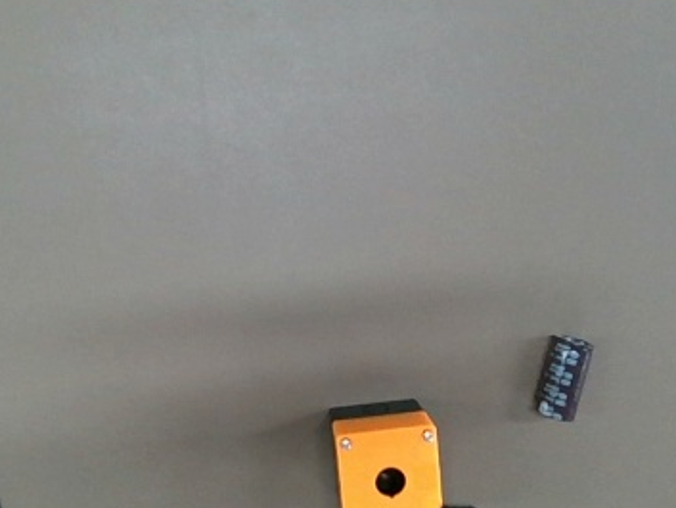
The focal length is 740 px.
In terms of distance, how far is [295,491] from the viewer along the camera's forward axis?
23.23 inches

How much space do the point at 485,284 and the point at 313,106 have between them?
19.1cm

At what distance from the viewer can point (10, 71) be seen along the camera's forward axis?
20.95 inches

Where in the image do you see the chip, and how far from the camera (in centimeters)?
(563,376), 57.3 centimeters

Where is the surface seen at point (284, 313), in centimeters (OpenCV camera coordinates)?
(-4.2, 4.6, 57.3)

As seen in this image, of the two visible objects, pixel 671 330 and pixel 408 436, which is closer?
pixel 408 436

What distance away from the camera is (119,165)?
54.8 cm

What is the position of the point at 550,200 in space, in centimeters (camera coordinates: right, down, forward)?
(16.2, -4.1, 58.2)

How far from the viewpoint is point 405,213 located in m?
0.573

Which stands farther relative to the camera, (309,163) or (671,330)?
(671,330)

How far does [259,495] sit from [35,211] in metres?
0.283

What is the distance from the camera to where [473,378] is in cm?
59.3

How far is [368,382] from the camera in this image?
1.920 feet

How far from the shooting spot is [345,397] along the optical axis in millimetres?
585

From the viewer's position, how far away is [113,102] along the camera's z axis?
542mm

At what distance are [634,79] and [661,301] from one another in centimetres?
17.3

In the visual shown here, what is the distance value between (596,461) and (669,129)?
0.873 ft

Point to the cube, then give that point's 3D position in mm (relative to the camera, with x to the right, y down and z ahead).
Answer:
(387,470), at (36, 160, 553)
